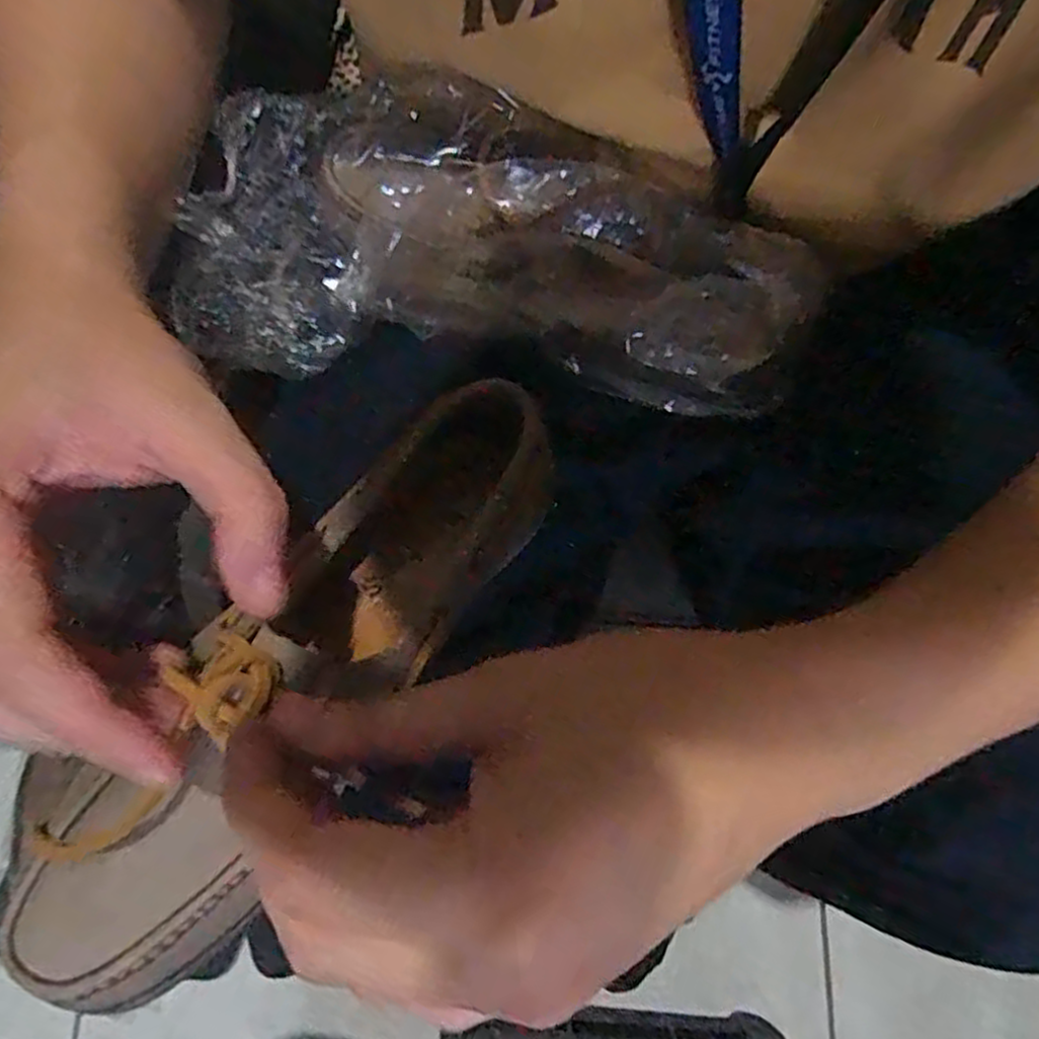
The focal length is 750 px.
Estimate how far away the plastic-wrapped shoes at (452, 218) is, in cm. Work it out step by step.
Endpoints: (175, 214), (826, 277)
Real span ~ 30.3 cm
Span in pixels = sqrt((826 - 175)**2 + (277 - 214)**2) = 654 px
Depth = focal length * real span / span in pixels = 750 * 30.3 / 654 = 34.7 cm
